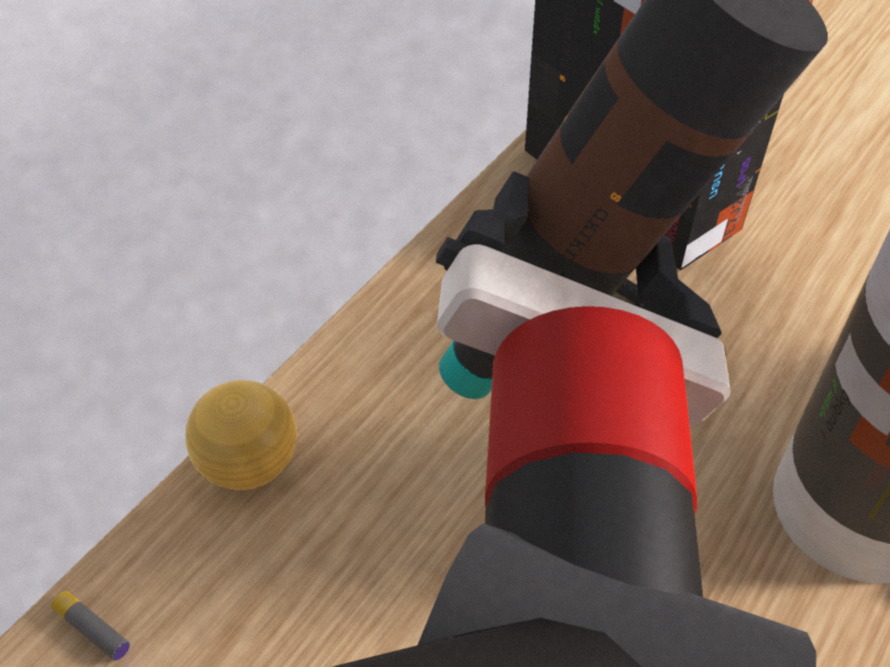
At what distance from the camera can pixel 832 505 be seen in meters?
0.472

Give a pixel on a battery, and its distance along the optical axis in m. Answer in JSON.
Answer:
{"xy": [90, 625], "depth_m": 0.476}

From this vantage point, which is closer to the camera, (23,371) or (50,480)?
(50,480)

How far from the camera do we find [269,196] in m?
1.788

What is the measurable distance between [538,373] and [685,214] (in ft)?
1.003

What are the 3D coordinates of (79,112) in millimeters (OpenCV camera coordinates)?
(-704, -426, 1942)

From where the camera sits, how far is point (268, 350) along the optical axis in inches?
61.71

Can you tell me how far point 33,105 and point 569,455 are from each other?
6.282 feet

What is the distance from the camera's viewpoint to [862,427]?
0.429 meters

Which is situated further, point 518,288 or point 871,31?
point 871,31

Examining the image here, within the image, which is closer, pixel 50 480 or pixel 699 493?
pixel 699 493

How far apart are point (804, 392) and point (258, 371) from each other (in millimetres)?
1086

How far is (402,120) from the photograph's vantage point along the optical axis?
75.56 inches

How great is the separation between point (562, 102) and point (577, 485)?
39.9 centimetres

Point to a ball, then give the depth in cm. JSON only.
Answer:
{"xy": [240, 434], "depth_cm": 49.5}

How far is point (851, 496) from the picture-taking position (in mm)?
458

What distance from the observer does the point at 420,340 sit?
598mm

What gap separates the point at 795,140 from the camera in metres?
0.711

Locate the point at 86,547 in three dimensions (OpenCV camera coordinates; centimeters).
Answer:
(-48.1, 28.8, 135.5)
